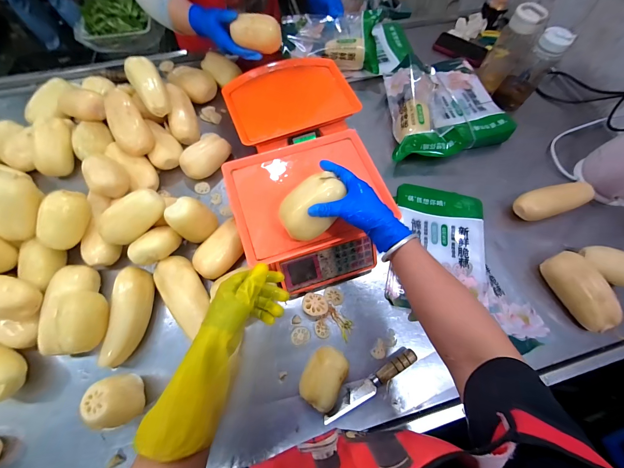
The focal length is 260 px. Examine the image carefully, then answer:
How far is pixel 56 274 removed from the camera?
0.51 meters

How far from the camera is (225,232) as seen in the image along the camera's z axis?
540 millimetres

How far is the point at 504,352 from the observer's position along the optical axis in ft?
0.95

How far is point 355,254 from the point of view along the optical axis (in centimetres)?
53.4

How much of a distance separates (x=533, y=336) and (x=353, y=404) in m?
0.38

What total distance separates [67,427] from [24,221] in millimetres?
376

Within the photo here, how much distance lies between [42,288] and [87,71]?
25.65 inches

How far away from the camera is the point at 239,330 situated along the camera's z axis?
13.97 inches

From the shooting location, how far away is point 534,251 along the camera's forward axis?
59.5cm

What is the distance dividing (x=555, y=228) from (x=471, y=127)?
1.018ft

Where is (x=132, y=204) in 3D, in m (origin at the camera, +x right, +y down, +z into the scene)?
(-0.336, -0.055, 0.496)

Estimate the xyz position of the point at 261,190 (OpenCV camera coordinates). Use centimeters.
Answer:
(-10.1, -8.6, 52.9)

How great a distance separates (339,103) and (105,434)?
784mm

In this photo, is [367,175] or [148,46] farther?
[148,46]

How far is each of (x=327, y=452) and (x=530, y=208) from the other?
2.023 feet

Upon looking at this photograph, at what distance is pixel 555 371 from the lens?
483 mm

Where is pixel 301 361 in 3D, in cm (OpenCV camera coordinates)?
(-2.0, 24.7, 51.2)

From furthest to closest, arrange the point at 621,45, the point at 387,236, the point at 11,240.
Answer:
the point at 621,45 > the point at 11,240 > the point at 387,236

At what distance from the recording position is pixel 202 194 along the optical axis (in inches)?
25.20

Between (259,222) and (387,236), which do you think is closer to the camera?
(387,236)

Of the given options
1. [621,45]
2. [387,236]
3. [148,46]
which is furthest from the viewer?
[148,46]

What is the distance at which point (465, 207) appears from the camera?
0.62 metres

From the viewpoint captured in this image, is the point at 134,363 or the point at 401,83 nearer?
the point at 134,363
